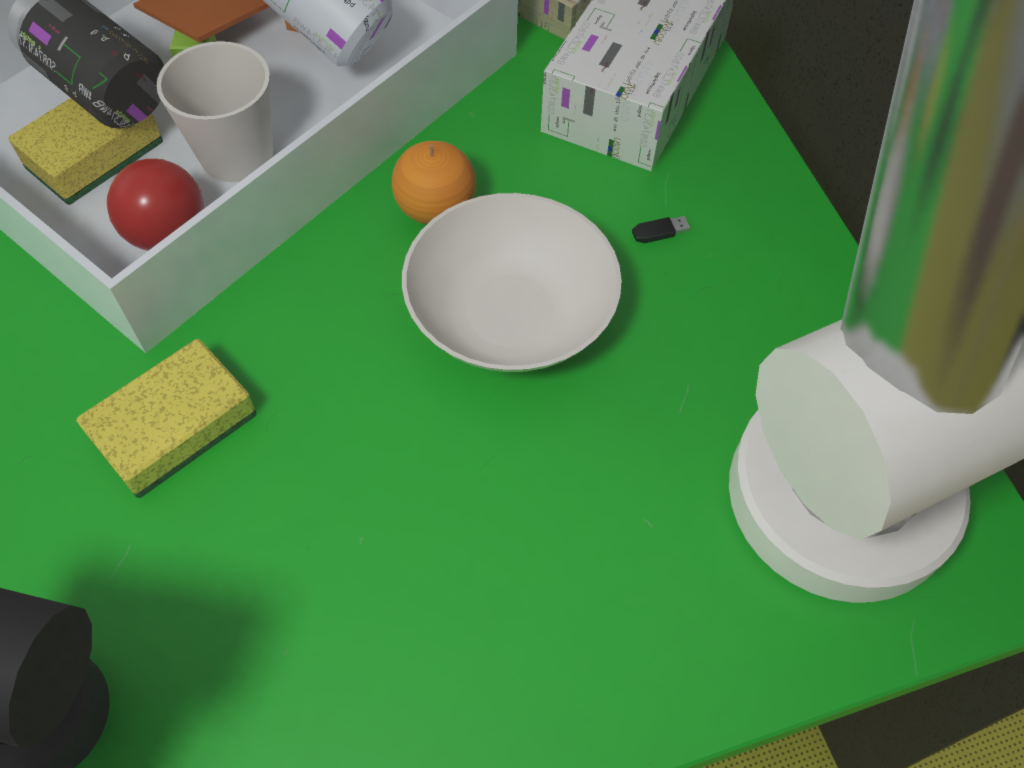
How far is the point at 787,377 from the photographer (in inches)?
20.60

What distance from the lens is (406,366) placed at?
68.8 cm

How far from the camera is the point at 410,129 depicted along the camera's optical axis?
78.8 centimetres

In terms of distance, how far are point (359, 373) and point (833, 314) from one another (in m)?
0.341

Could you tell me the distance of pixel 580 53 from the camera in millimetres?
759

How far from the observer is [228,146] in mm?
726

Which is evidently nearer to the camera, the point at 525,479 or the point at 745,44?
the point at 525,479

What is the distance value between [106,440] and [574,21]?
0.512 m

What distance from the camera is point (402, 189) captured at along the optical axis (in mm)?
715

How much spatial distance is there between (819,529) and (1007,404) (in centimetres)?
14.3

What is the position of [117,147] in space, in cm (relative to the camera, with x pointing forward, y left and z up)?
(75.4, 29.9, 17.9)

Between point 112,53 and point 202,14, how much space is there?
141mm

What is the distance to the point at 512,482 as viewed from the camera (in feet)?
2.112

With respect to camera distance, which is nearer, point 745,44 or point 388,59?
point 388,59

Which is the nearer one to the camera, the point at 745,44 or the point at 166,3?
the point at 166,3

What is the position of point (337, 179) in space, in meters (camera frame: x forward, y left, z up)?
(0.750, 0.132, 0.154)

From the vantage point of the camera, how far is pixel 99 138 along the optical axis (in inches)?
29.24

